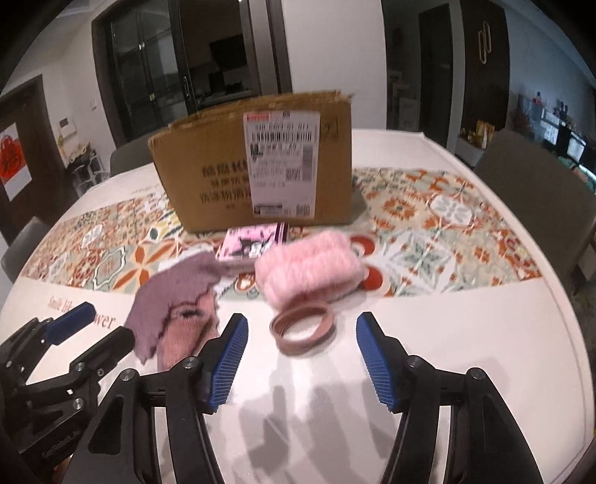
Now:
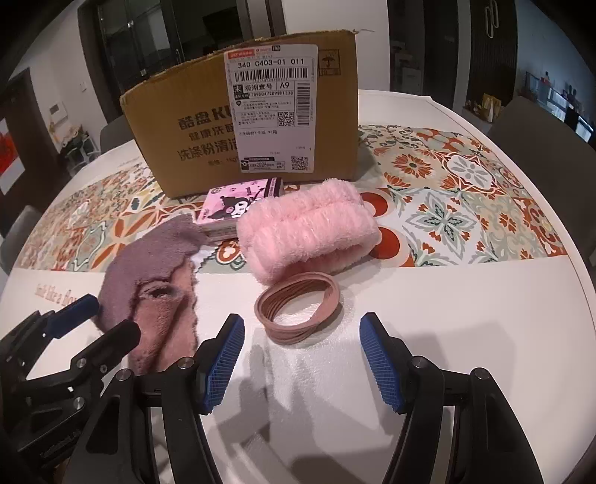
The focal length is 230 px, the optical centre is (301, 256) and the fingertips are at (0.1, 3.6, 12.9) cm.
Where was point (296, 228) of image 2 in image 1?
[301, 269]
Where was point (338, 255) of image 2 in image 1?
[332, 288]
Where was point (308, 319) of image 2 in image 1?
[309, 335]
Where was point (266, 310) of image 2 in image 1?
[278, 329]
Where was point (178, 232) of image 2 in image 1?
[203, 266]
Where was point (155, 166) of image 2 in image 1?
[178, 205]
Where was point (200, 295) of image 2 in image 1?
[221, 318]
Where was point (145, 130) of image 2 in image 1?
[171, 173]
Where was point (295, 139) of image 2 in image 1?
[300, 191]
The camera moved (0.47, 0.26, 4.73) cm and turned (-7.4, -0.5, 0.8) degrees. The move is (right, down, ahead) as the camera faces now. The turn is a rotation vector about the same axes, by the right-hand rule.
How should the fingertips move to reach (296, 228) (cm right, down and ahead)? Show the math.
Match in image 1: (301, 269)
Lens distortion: small
Without the rotation = (301, 269) rotated by (7.4, 0.5, -0.8) degrees = (303, 239)
Shift in y = 239 - 228 = 11 px
Pixels from centre = 239 - 256 = -17 px
Depth = (focal length * move down - pixels from centre * move ahead) / shift = (230 * 0.26 - (-17) * 4.73) / 11 = (59.8 - (-80.41)) / 11 = 140.21 / 11 = 12.7 cm
Right of the camera = (x - centre x) * depth / focal length = (296 - 301) * 12.7 / 230 = -0.3 cm
Down from the camera = (y - centre y) * depth / focal length = (228 - 256) * 12.7 / 230 = -1.5 cm
Offset = (right, down, depth) - fingertips = (-0.3, -1.5, 12.7) - (0.1, 3.6, 12.9) = (-0.4, -5.1, -0.2) cm
Would closing now pinch that exact spot? no
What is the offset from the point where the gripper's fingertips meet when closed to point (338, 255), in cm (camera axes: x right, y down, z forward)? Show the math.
Match in image 1: (332, 288)
Lens distortion: small
Without the rotation = (332, 288) rotated by (7.4, 0.5, -0.8) degrees = (334, 258)
Shift in x = 334 - 338 = -4 px, too small to triangulate
Depth by eye ~ 14.0 cm
Right of the camera = (x - centre x) * depth / focal length = (338 - 301) * 14.0 / 230 = 2.3 cm
Down from the camera = (y - centre y) * depth / focal length = (255 - 256) * 14.0 / 230 = -0.1 cm
Offset = (right, down, depth) - fingertips = (2.3, -0.1, 14.0) - (0.1, 3.6, 12.9) = (2.2, -3.7, 1.1) cm
Would closing now pinch that exact spot? no
